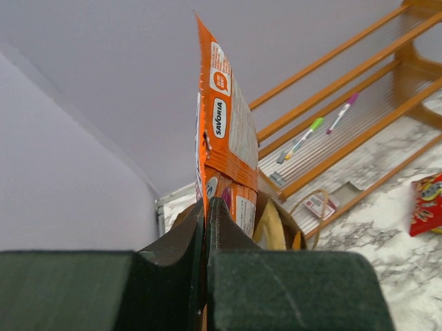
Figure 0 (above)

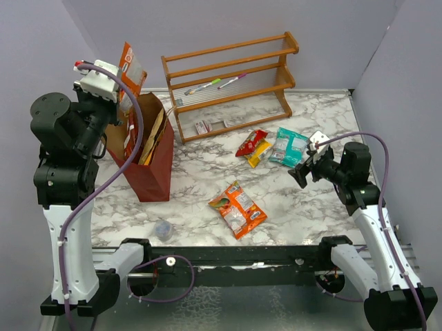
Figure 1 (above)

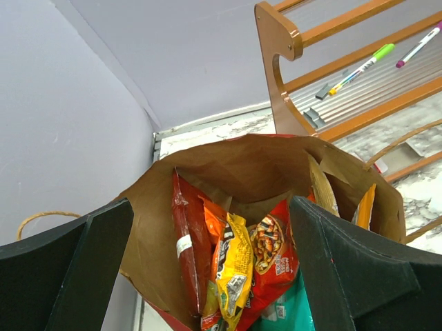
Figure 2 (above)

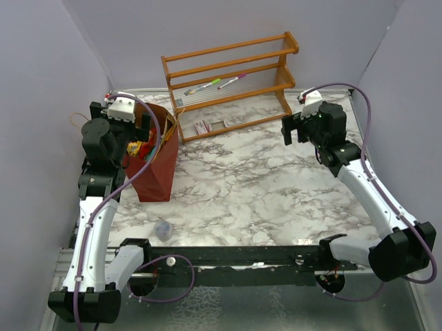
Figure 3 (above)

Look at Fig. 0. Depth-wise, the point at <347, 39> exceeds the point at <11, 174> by 239 mm.
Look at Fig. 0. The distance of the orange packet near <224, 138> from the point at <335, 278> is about 121 mm.
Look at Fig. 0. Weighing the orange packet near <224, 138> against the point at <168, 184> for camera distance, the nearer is the orange packet near <224, 138>.
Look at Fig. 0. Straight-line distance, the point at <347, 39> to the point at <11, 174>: 733 mm.
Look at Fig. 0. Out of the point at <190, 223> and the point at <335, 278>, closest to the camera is the point at <335, 278>.
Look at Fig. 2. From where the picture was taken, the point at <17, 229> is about 317 mm away.
